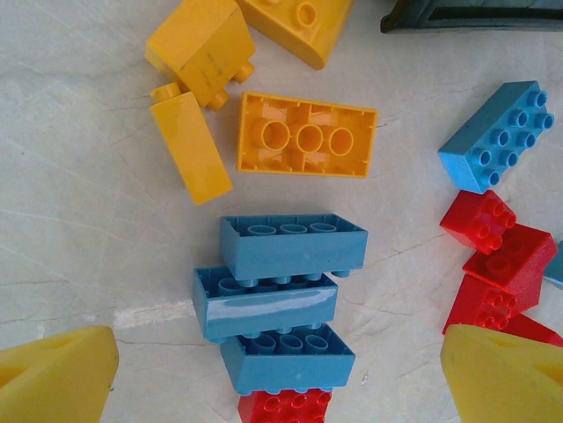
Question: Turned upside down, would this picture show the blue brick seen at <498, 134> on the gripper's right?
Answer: No

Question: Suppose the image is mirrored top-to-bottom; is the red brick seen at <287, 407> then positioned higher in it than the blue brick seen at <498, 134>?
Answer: Yes

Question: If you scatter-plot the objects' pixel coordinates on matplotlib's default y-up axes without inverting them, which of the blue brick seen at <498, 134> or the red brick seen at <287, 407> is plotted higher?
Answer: The red brick

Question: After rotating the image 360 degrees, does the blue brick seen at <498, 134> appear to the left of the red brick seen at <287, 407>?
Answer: No

